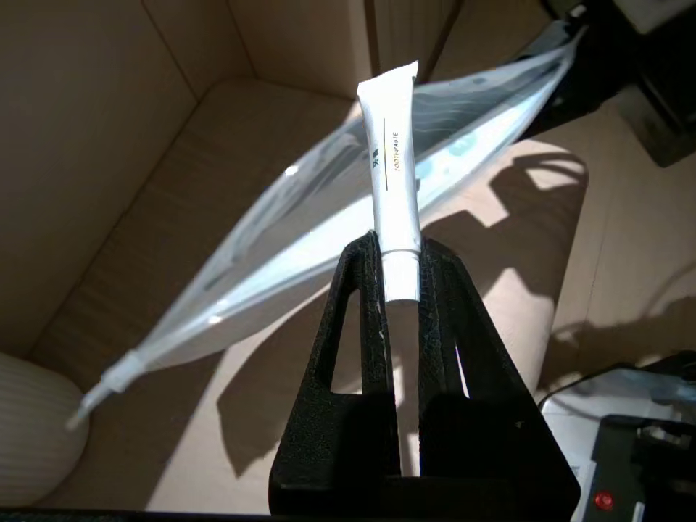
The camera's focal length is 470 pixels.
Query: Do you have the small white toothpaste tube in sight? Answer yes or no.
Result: yes
